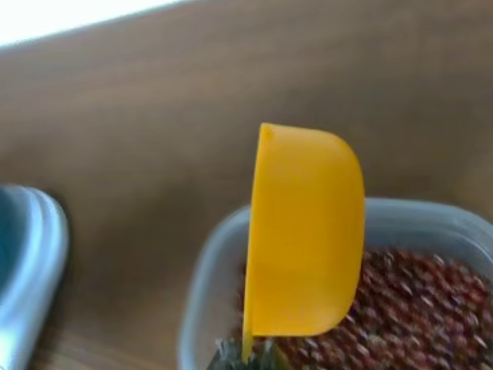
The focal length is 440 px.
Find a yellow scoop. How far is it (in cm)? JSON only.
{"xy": [305, 250], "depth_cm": 10.3}
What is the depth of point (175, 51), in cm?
47.4
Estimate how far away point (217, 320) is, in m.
0.244
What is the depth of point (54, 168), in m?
0.480
